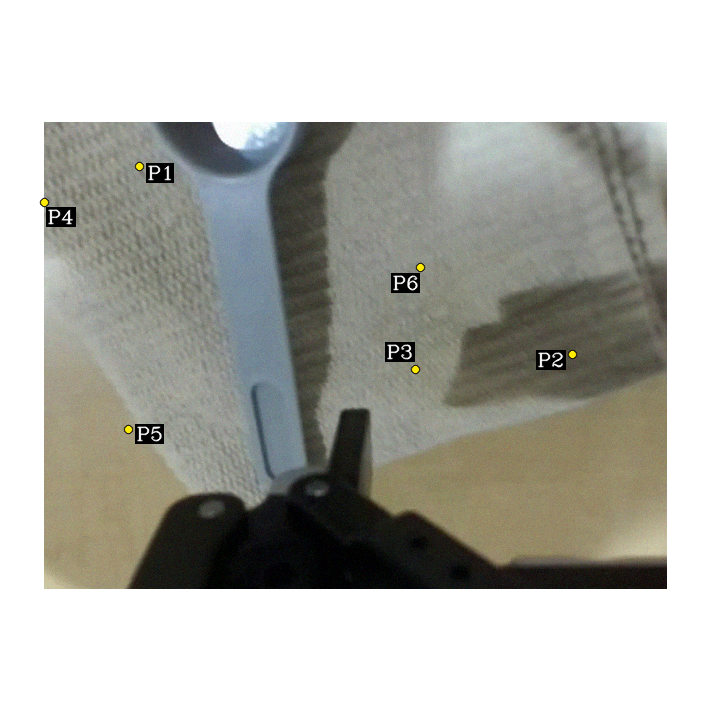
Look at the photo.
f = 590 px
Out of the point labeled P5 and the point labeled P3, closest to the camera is the point labeled P3.
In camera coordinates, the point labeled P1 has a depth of one hundred eighty-four millimetres.
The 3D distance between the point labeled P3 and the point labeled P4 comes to one hundred twenty-three millimetres.
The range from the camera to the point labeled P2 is one hundred ninety-nine millimetres.
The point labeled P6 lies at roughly one hundred eighty-four millimetres from the camera.
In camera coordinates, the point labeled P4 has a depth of one hundred ninety millimetres.
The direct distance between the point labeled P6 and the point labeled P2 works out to sixty-three millimetres.
